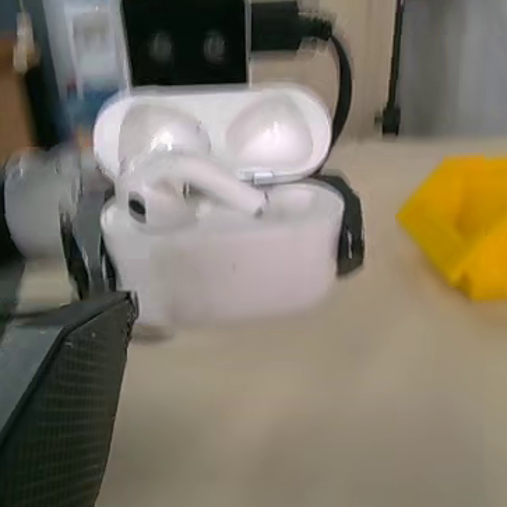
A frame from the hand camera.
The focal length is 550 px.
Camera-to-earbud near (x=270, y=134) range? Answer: About 16.7 centimetres.
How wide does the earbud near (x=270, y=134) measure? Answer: About 2.5 centimetres.
